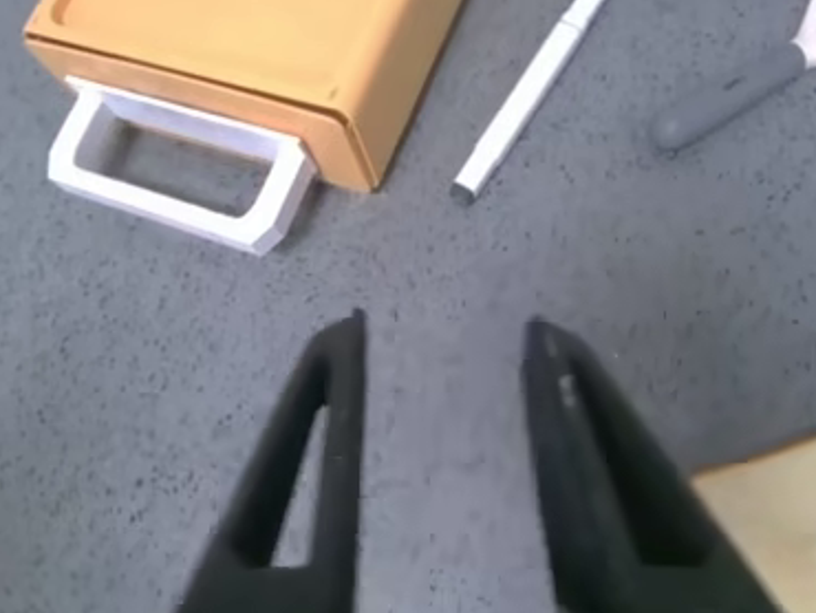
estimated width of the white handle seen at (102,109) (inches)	2.4
